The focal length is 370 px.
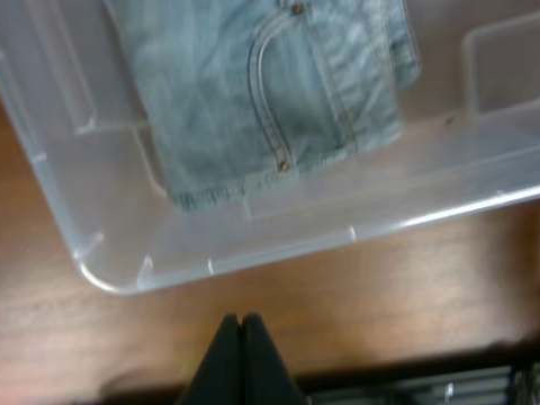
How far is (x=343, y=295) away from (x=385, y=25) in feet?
0.806

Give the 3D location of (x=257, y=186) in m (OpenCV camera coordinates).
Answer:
(-0.010, -0.012, 0.279)

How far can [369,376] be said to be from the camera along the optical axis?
404 mm

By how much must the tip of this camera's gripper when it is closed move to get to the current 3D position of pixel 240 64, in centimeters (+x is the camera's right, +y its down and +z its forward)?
(-1.4, -13.2, 16.3)

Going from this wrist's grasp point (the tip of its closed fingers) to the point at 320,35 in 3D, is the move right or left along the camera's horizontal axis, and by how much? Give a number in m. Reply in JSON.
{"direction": "right", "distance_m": 0.043}

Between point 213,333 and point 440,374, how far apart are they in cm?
25.1

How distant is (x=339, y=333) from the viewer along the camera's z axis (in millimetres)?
385

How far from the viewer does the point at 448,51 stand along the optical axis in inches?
12.32

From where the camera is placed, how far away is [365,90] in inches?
10.69

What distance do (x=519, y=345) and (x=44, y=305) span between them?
50.0cm

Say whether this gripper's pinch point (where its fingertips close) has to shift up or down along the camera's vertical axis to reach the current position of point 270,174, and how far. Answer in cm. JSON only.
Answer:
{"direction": "up", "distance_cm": 5.5}

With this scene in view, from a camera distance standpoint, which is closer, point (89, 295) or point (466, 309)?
point (89, 295)

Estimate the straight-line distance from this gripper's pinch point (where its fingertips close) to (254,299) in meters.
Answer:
0.279

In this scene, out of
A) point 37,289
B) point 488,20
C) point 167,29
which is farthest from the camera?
point 37,289

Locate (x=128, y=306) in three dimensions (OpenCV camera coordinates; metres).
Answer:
(-0.143, 0.105, 0.358)

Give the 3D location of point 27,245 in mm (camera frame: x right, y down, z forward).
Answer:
(-232, 41, 332)

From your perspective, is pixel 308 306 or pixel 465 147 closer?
pixel 465 147

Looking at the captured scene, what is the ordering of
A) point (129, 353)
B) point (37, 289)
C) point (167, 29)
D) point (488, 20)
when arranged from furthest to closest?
point (129, 353), point (37, 289), point (488, 20), point (167, 29)

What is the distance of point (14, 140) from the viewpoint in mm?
305

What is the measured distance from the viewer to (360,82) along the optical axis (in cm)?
27.0

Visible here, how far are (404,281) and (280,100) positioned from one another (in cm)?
22.6

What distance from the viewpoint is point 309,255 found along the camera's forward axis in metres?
0.358

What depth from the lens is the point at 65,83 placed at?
0.287 m

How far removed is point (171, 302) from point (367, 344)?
0.210 meters

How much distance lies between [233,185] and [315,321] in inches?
7.31

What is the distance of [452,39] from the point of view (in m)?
0.311

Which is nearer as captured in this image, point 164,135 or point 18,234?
point 164,135
